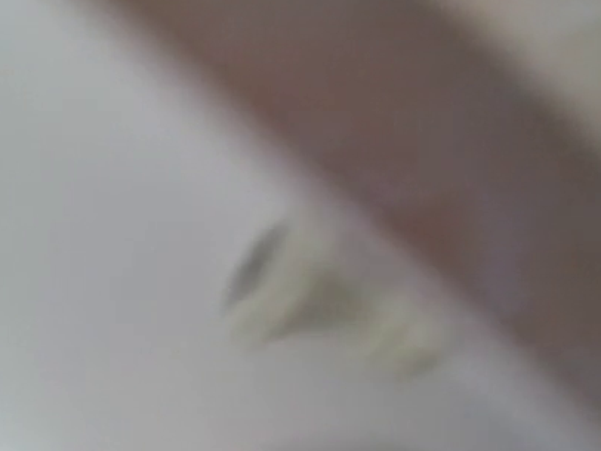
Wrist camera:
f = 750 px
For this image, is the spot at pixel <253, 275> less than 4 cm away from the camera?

Nope.

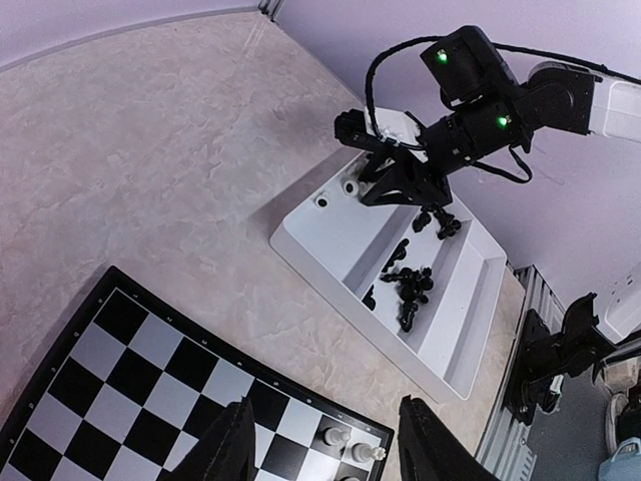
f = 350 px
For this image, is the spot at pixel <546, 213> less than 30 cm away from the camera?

Nope.

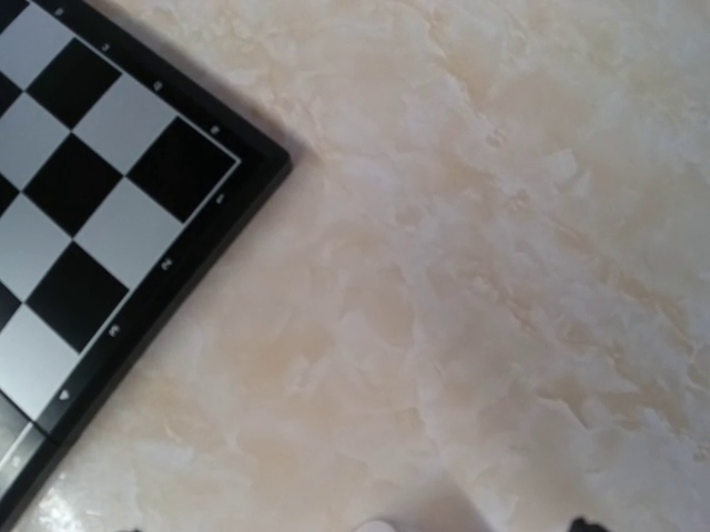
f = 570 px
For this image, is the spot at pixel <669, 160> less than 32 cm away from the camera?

Yep.

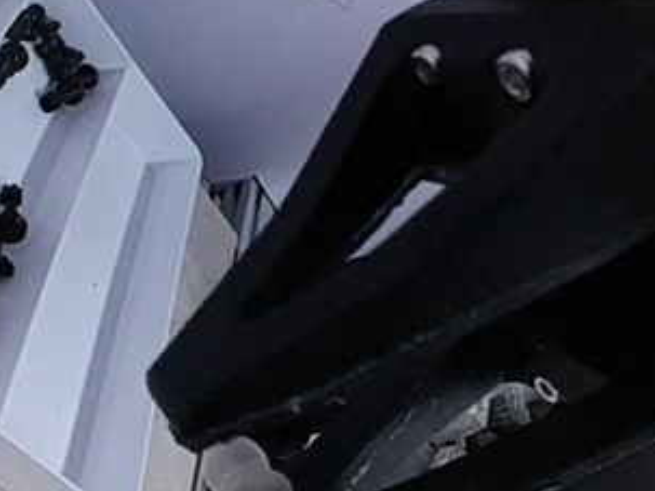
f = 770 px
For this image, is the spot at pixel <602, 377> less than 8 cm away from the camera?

Nope.

